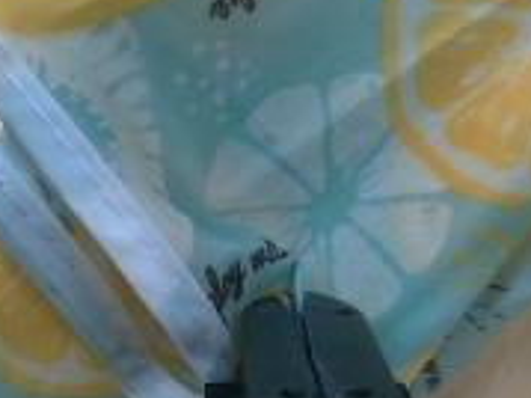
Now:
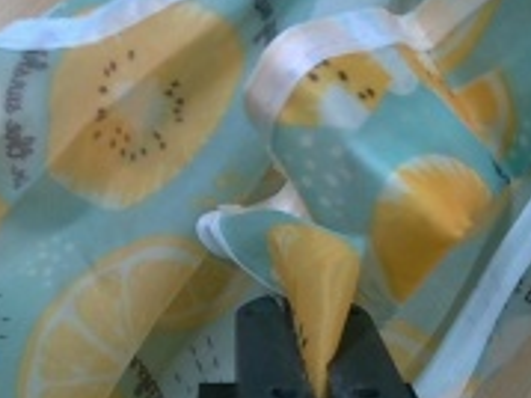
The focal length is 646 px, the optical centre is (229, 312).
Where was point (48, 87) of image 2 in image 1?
out of view
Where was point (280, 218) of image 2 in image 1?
moved
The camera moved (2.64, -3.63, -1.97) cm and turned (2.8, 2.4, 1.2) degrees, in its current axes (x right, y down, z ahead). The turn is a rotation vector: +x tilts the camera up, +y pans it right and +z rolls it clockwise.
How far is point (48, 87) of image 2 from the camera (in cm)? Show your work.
Match in image 1: out of view, so can't triangulate
Depth ≈ 11.4 cm
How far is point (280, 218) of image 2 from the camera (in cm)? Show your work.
Match in image 1: it moved, so can't triangulate
Depth ≈ 10.5 cm
